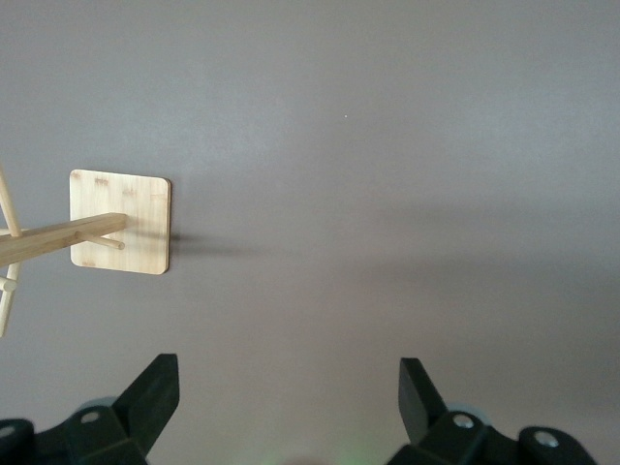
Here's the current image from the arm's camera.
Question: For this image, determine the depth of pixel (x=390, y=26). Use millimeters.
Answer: 559 millimeters.

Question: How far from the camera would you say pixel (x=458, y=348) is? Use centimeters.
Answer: Depth: 64.5 centimeters.

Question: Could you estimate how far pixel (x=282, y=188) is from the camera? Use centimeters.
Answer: I'd estimate 60.5 centimeters.

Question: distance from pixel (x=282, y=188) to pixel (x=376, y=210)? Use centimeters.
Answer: My estimate is 15.6 centimeters.

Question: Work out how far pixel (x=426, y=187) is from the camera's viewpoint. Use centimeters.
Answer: Around 60.0 centimeters.

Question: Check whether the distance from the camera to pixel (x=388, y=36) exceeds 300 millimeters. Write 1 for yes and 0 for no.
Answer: 1

